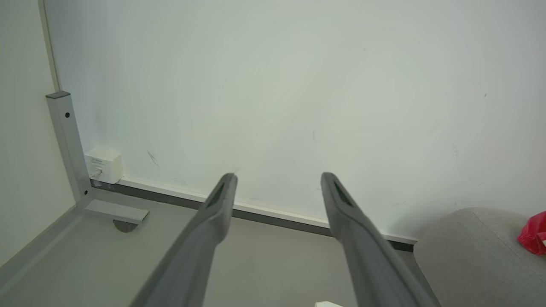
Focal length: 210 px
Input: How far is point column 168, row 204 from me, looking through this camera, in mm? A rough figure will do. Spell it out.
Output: Seven hundred fifteen millimetres.
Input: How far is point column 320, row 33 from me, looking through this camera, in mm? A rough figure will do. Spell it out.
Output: Four hundred seventy millimetres.
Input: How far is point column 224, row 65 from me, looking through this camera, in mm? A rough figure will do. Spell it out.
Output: Five hundred ten millimetres.
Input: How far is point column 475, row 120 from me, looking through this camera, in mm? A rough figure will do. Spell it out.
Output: Five hundred forty-nine millimetres.
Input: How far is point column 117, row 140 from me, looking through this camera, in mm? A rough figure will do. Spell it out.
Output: Six hundred twenty-one millimetres.
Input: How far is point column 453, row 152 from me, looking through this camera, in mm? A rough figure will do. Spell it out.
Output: Five hundred ninety-eight millimetres.
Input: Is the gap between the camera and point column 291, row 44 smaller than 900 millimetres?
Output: Yes.
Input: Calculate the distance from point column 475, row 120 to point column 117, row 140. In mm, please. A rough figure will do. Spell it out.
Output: One thousand thirty-nine millimetres.
